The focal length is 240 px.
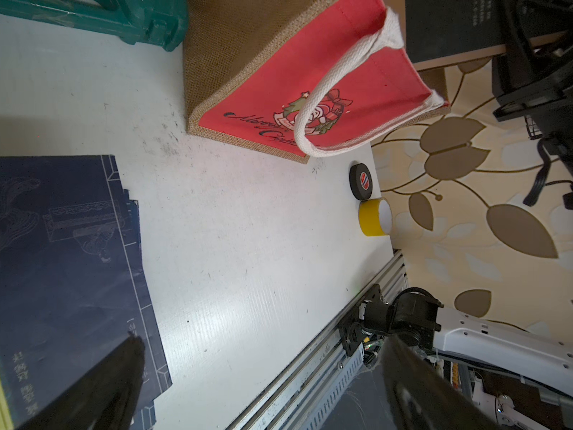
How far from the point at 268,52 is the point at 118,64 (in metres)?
0.186

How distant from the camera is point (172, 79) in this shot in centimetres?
30.1

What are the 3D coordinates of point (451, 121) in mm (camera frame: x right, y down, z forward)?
(422, -228, 666)

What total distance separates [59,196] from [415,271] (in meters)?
0.873

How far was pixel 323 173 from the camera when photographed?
535mm

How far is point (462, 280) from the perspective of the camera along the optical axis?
72.5cm

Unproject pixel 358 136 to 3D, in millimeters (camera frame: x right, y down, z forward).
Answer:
(96, -101, 340)

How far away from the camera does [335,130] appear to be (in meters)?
0.362

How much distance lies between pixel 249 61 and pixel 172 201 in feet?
0.562

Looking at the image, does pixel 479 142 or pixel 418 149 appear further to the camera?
pixel 418 149

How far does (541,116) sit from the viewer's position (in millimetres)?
263

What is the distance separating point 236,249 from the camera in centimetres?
34.5

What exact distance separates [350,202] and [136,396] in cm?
56.7

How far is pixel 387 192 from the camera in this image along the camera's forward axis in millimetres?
799

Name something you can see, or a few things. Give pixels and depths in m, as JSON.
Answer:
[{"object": "black tape roll", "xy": [361, 181], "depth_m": 0.620}, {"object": "yellow tape roll", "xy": [374, 223], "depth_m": 0.601}]

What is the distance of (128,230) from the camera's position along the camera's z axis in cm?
17.7

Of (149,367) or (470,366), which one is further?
(470,366)
